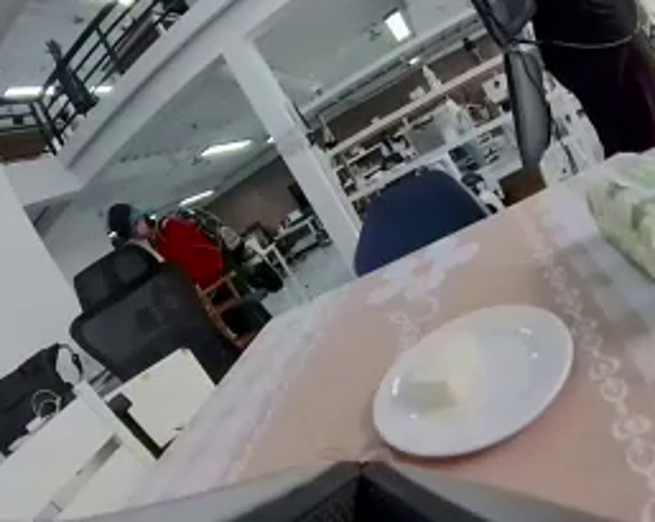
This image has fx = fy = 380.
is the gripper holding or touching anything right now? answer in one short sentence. no, the gripper doesn't appear to be holding anything.
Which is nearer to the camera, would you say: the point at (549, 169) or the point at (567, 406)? The point at (567, 406).
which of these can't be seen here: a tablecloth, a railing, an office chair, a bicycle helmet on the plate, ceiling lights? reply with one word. helmet
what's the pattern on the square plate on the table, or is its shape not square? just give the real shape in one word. round
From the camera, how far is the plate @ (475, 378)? 0.25 m.
